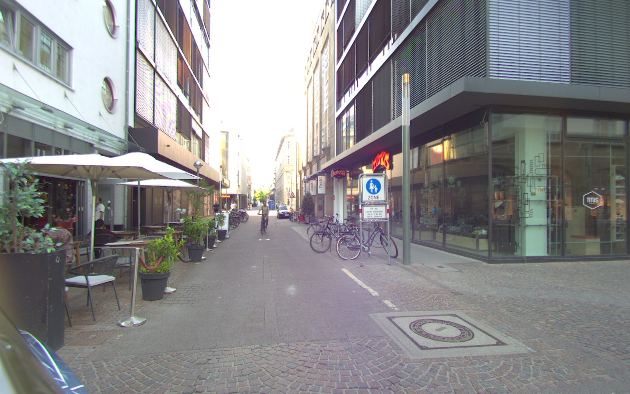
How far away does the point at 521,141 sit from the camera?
8.72 m

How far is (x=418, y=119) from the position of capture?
31.6 feet

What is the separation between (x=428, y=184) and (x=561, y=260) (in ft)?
18.2

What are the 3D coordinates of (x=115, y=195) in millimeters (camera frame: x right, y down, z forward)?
(-7962, -5, 13397)

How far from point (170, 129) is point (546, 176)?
18765mm

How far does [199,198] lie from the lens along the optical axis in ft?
53.2

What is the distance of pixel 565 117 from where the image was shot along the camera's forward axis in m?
8.35

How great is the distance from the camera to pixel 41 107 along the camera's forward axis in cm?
862

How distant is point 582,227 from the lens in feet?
32.0

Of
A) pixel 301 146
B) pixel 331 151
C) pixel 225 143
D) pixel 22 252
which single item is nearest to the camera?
pixel 22 252

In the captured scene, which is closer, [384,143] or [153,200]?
[384,143]

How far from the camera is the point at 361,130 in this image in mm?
17819

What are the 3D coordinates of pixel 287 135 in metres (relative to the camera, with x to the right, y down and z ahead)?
(-5.59, -14.41, 79.82)

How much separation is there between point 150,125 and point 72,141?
6.82 metres

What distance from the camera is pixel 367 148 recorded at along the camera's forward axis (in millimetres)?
14607

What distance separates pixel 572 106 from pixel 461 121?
256 centimetres

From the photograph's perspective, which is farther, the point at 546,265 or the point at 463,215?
the point at 463,215

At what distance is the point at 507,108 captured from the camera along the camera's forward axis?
27.2 ft

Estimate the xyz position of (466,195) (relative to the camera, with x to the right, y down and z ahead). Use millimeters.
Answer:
(5970, -31, 12533)

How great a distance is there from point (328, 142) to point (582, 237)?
70.6 ft

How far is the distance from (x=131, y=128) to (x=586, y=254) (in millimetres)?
16374

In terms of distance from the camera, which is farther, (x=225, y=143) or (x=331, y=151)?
(x=225, y=143)

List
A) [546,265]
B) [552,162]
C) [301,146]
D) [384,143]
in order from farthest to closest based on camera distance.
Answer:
1. [301,146]
2. [384,143]
3. [552,162]
4. [546,265]
